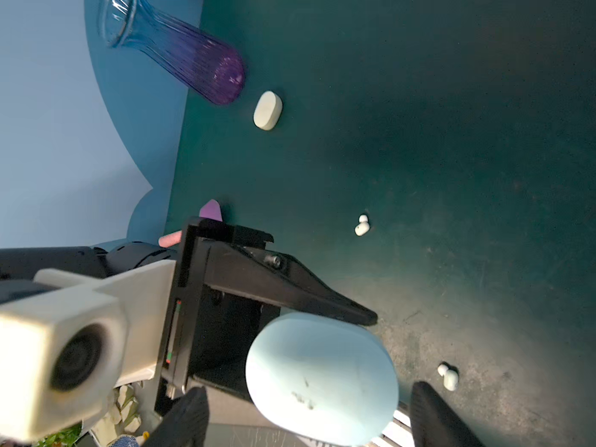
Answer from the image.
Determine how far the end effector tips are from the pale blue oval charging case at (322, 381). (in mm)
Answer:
Approximately 14 millimetres.
